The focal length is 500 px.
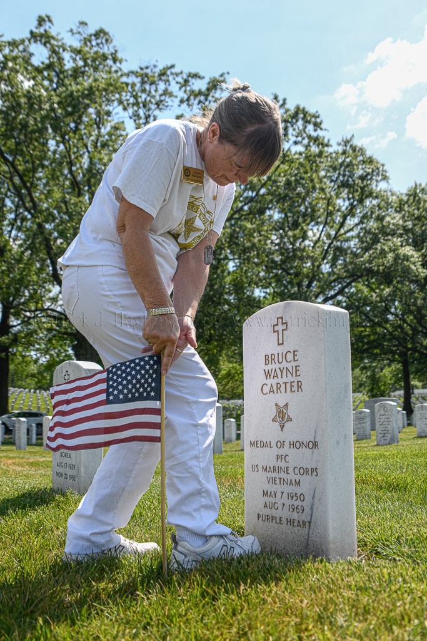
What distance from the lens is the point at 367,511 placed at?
3.57 meters

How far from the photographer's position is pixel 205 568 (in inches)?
88.5

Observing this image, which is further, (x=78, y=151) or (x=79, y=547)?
(x=78, y=151)

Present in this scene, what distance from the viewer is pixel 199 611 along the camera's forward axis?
6.10ft

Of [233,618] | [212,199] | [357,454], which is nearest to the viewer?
[233,618]

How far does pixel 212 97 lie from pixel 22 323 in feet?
37.0

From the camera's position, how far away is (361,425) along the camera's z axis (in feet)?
55.3

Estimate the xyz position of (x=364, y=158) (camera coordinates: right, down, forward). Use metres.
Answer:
(7.06, -7.57, 23.55)

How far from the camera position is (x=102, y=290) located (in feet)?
8.20

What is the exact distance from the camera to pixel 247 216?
750 inches

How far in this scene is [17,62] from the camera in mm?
17344

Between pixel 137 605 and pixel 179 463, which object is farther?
pixel 179 463

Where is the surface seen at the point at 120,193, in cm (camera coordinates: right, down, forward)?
(-46, -62, 248)

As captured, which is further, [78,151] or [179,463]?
[78,151]

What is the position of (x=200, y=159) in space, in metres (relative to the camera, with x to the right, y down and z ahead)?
(-0.07, -0.84, 2.63)

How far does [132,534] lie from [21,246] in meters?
17.2

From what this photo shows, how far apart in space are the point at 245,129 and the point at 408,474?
4279 millimetres

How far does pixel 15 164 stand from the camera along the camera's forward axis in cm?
1891

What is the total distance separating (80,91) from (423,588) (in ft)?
58.2

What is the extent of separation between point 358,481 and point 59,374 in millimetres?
3964

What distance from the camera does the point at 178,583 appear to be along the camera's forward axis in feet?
6.95

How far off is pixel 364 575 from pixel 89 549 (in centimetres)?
132

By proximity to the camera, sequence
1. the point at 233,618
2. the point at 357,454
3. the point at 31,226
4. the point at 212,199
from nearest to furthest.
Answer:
the point at 233,618
the point at 212,199
the point at 357,454
the point at 31,226
